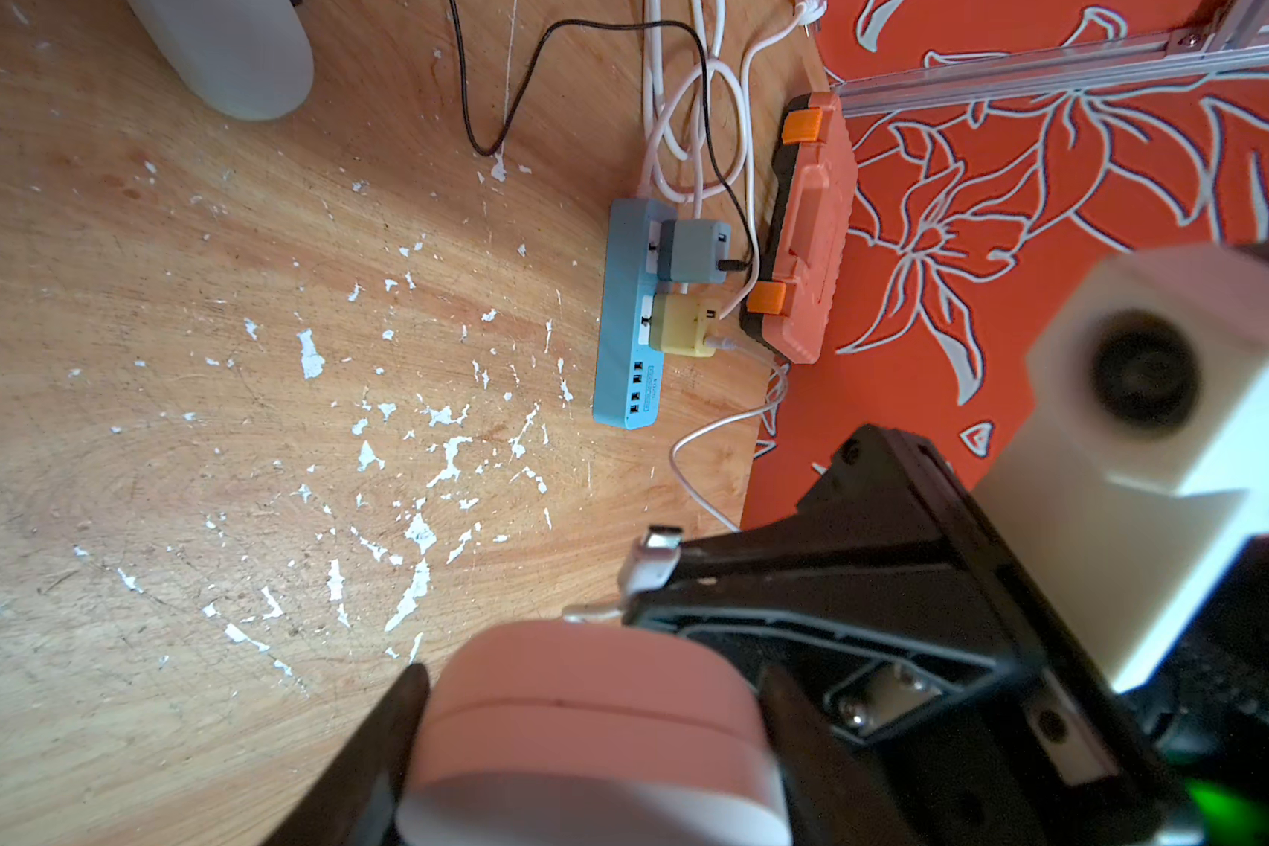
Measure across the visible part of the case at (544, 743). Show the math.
Actual size ≈ 5.1 cm
Opposite edges: (414, 743), (769, 743)
Size in the image = 769 − 414 = 355 px
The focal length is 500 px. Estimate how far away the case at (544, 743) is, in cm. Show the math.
Depth = focal length × actual size / size in the image = 500 × 5.1 / 355 = 7.2 cm
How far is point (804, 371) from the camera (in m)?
0.778
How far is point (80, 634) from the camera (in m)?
0.175
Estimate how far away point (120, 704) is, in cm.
18.7
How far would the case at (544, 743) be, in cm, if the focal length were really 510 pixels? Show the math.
Depth = focal length × actual size / size in the image = 510 × 5.1 / 355 = 7.3 cm
